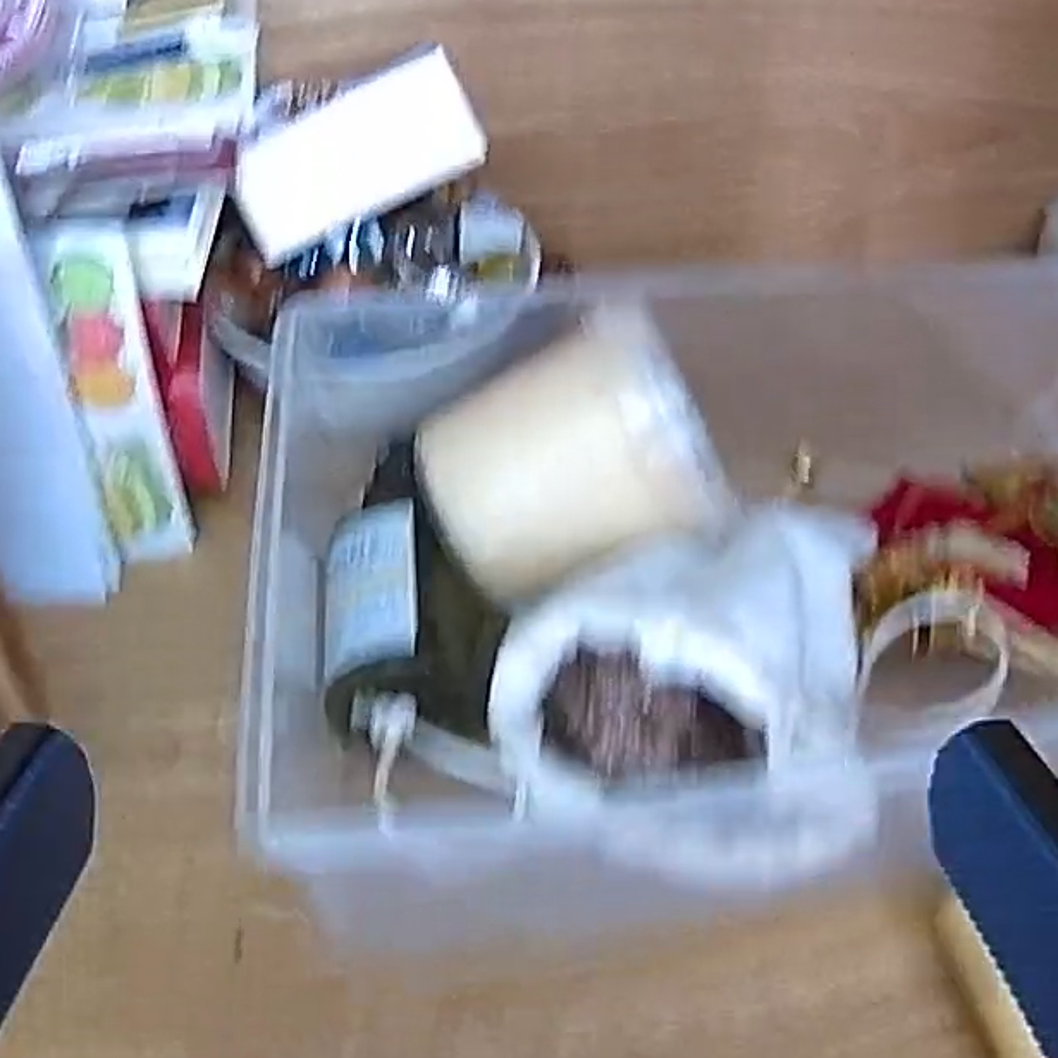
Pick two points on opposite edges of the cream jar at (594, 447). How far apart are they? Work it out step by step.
Actual size ≈ 6.7 cm
Opposite edges: (440, 525), (693, 399)
Size in the image = √((693 - 440)² + (525 - 399)²) = 283 px
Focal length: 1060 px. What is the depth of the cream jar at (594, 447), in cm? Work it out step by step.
Distance = focal length · actual size / size in the image = 1060 · 6.7 / 283 = 25.1 cm
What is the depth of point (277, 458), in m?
0.236
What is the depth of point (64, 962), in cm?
21.1
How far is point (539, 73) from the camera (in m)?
0.362
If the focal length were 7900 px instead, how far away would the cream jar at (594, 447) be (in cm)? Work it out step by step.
Distance = focal length · actual size / size in the image = 7900 · 6.7 / 283 = 187.0 cm
